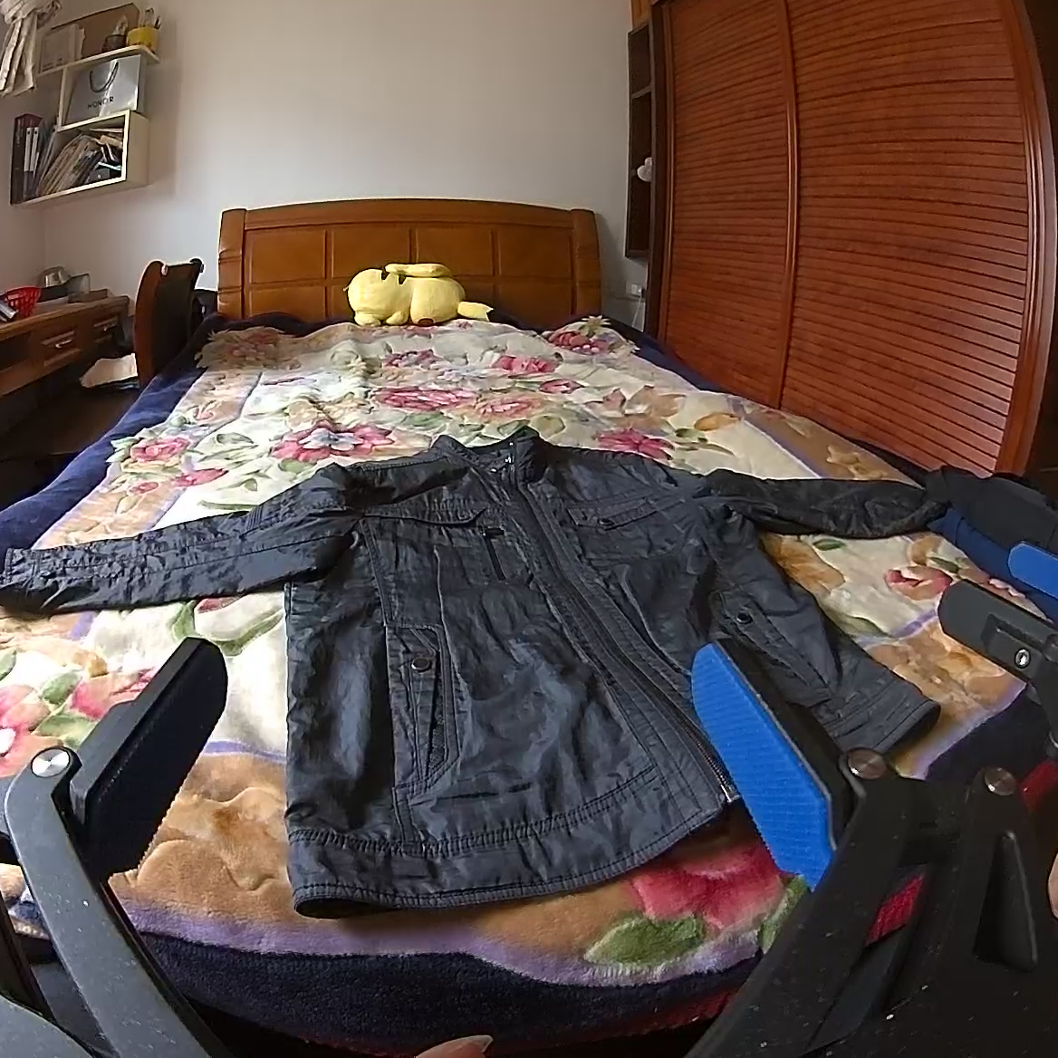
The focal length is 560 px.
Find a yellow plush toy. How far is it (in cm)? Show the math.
Position in the image: (393, 295)
Opposite edges: (347, 294), (464, 294)
Size in pixels = 464 - 347 = 117 px
True size ~ 38.2 cm
Depth = focal length * true size / size in pixels = 560 * 38.2 / 117 = 182.8 cm
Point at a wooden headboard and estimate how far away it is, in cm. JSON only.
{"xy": [519, 258], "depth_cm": 196.9}
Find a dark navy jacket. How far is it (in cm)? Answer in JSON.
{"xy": [499, 618], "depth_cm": 48.0}
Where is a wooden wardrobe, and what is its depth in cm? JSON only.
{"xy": [861, 263], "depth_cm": 85.2}
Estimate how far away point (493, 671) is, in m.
0.403
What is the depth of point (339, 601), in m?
0.497
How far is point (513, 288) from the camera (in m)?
1.990
